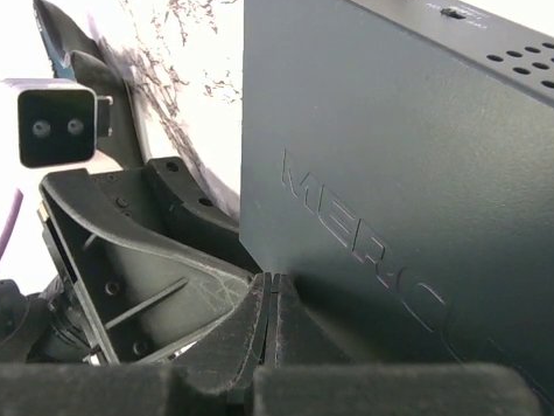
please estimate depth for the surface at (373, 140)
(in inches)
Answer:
3.6 inches
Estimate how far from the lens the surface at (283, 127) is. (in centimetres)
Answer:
12.1 centimetres
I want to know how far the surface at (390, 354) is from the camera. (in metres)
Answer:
0.106 metres
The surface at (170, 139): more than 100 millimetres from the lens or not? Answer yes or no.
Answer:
yes
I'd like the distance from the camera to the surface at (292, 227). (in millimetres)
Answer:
133 millimetres
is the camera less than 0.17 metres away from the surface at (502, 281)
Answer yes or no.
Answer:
yes
